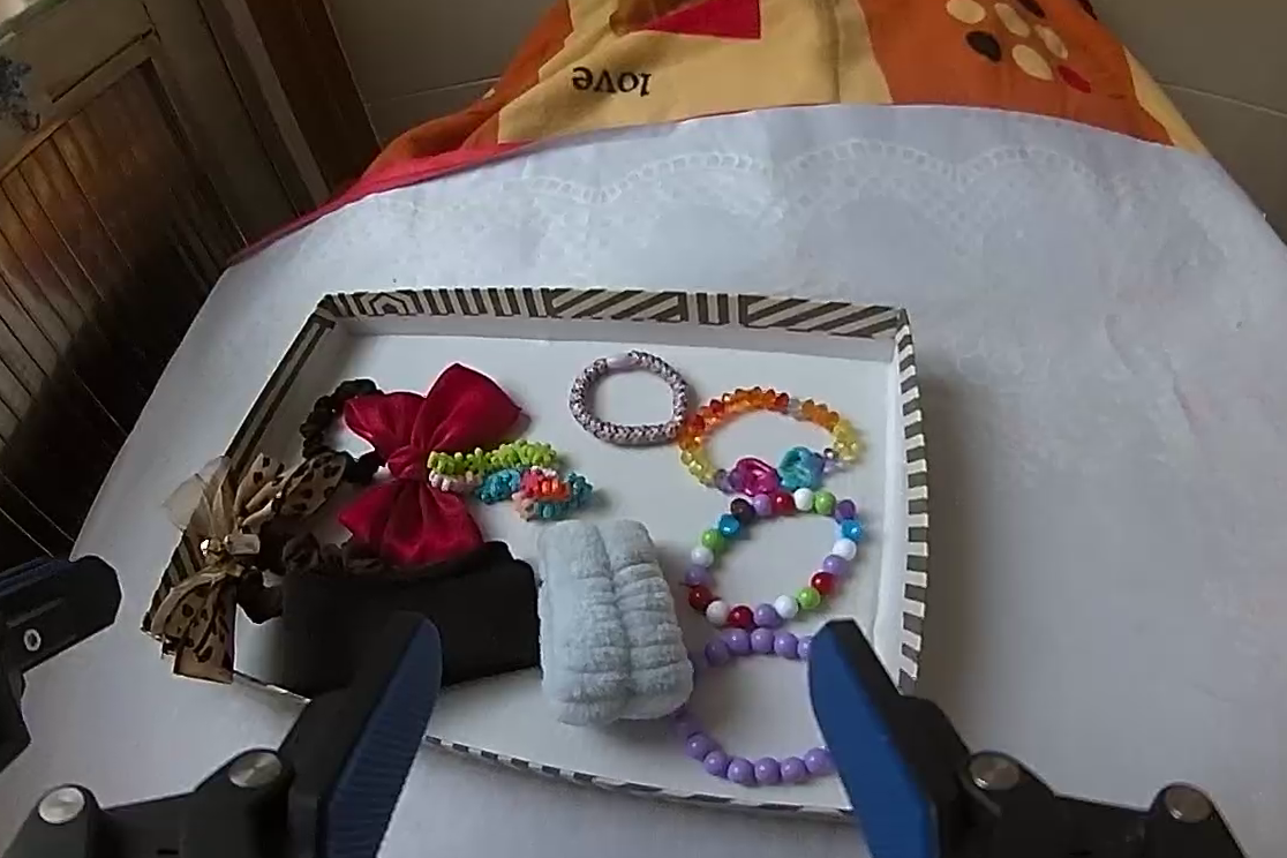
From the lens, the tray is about 34 centimeters away.
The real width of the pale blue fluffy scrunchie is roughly 5 centimeters.
